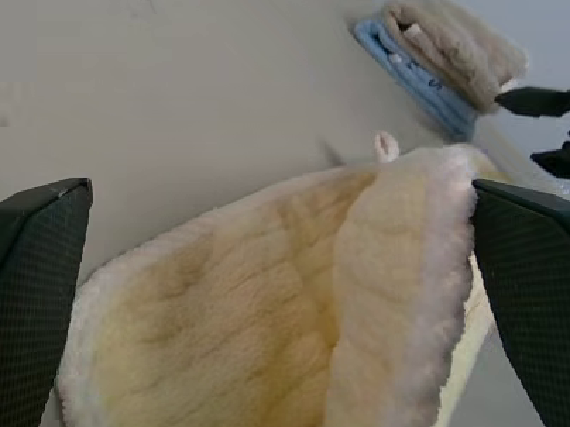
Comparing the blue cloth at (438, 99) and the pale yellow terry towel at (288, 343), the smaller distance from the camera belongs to the pale yellow terry towel.
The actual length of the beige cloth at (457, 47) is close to 5 in.
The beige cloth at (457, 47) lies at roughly 20 in from the camera.
